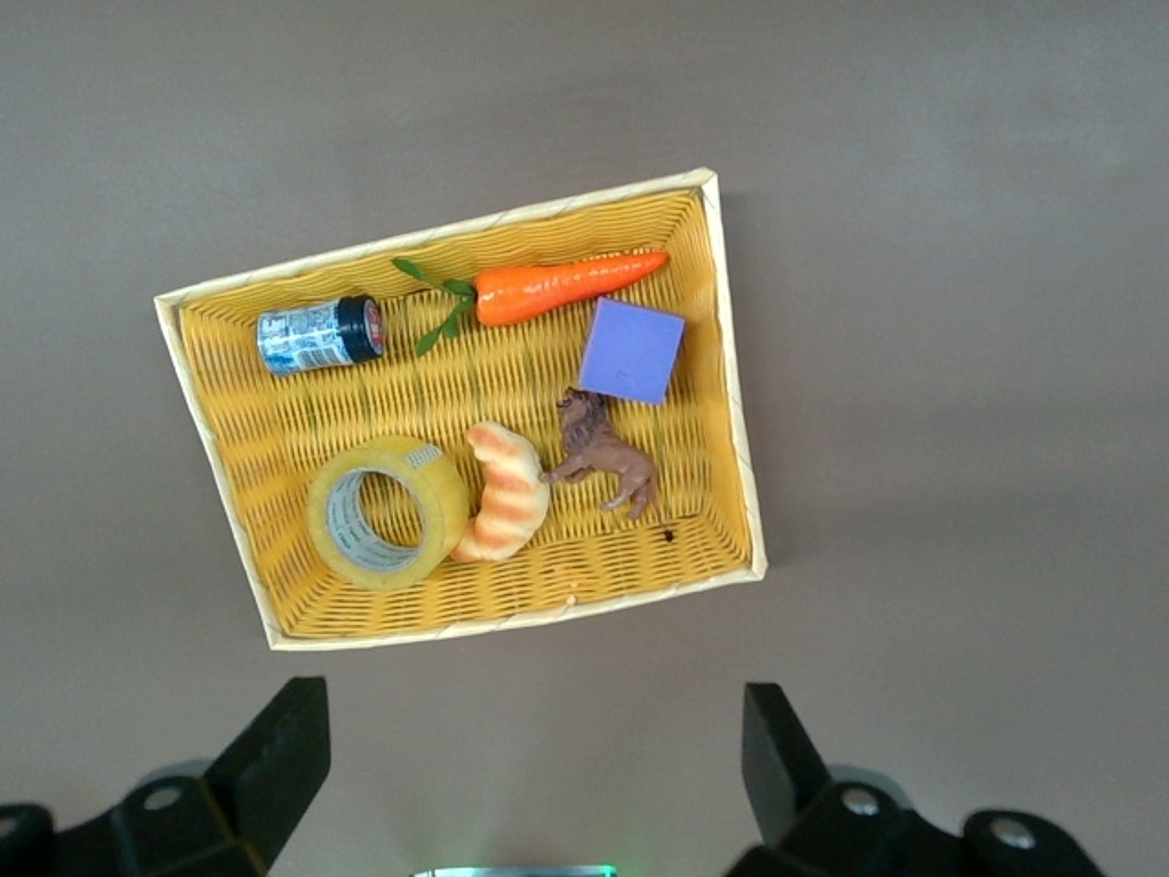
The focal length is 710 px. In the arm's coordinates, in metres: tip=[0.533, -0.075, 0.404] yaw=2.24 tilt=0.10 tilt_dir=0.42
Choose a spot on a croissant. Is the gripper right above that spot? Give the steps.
Croissant: pixel (506, 490)
Where the gripper would land: (581, 416)
Gap right in the picture ≈ -0.057 m
Gap up in the picture ≈ -0.057 m
Picture right, in the arm's axes = (cos(yaw), sin(yaw)) = (cos(2.24), sin(2.24)) = (-0.620, 0.784)
Picture up, in the arm's axes = (-sin(yaw), cos(yaw)) = (-0.784, -0.620)
Move = gap right × picture right + gap up × picture up = -0.057 × (-0.620, 0.784) + (-0.057) × (-0.784, -0.620) = (0.080, -0.009) m
Goal = tip + move = (0.533, -0.075) + (0.080, -0.009) = (0.613, -0.084) m
Length of the move = √(0.080² + (-0.009)²) = 0.081 m
Lined up (within 0.02 m)? 0.081 ≥ 0.02, so no
